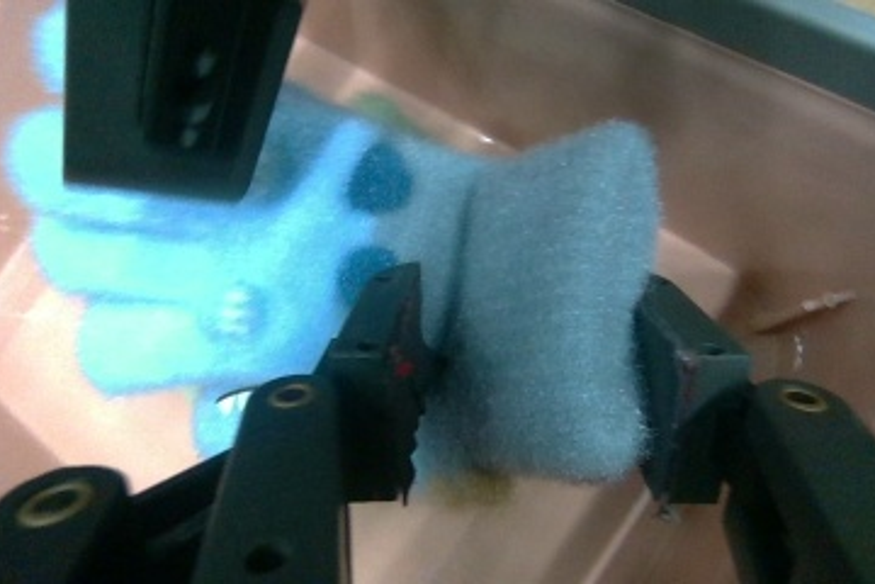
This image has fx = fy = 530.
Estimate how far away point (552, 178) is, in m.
0.097
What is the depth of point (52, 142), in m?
0.097
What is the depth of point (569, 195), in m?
0.093
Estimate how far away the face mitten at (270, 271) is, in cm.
9.9
